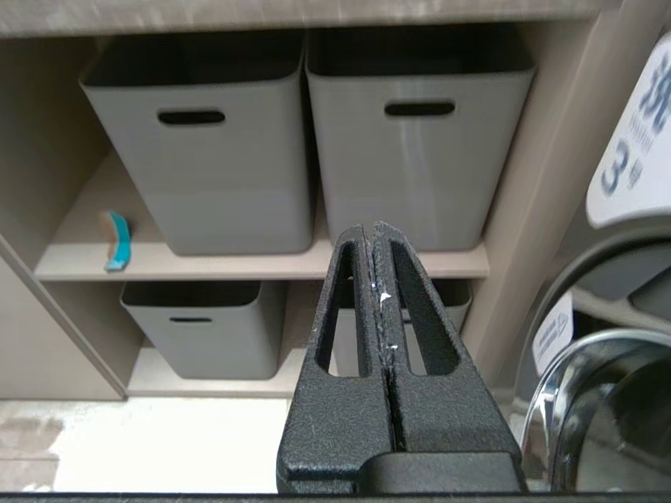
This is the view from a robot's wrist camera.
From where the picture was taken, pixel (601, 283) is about 40 cm away.
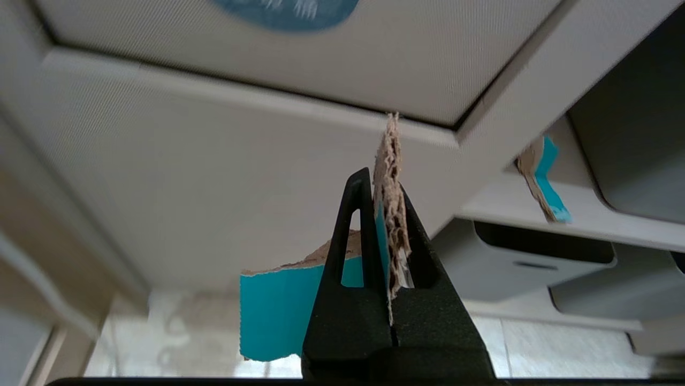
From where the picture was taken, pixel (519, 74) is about 22 cm away.
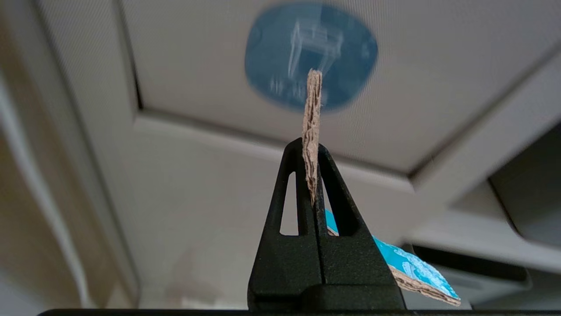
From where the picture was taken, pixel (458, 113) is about 26 cm away.
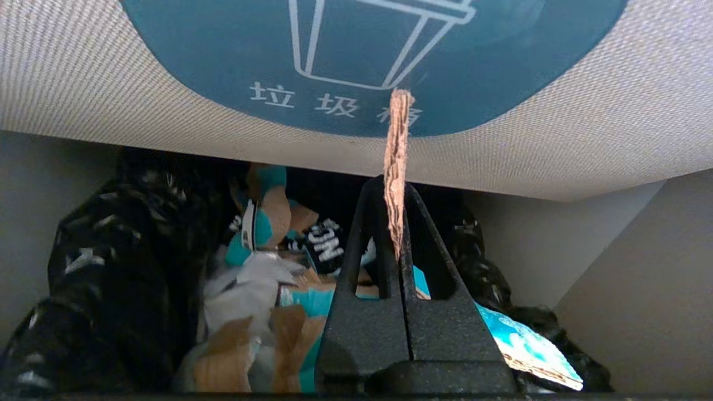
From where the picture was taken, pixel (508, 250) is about 33 cm away.
